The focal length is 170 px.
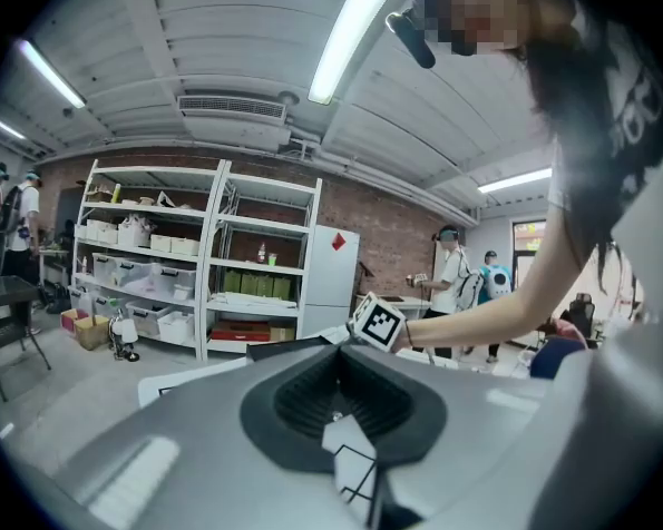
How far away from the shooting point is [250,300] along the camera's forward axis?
164.0 cm

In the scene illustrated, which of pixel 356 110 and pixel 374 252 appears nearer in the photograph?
pixel 356 110

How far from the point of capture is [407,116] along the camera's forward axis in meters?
1.487

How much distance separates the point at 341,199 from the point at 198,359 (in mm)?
2784

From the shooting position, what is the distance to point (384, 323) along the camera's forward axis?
253 mm

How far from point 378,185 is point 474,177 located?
68.98 inches

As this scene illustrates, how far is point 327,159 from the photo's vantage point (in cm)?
211.9

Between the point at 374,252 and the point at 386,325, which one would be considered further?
the point at 374,252

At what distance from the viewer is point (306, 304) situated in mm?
1769

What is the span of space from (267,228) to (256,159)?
1216 millimetres

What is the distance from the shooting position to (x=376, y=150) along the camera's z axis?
7.353 feet

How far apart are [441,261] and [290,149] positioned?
3.379 metres

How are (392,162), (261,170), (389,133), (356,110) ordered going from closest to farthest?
(356,110)
(389,133)
(261,170)
(392,162)

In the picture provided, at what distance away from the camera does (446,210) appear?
2.889 meters

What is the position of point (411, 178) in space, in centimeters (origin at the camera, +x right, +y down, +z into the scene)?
(151.9, -164.4, 279.4)

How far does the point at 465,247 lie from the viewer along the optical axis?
318.2cm

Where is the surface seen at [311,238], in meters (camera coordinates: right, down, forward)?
(-0.204, -0.267, 1.687)

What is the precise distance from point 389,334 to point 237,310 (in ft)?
5.401

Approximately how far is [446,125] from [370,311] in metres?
2.502

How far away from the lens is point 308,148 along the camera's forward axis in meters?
2.123

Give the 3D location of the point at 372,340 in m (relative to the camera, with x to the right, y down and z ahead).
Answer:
(0.064, 0.118, 0.245)

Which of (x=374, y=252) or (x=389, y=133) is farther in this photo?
(x=374, y=252)

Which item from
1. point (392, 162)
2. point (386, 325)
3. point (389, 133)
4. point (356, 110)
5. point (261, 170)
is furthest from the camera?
point (392, 162)
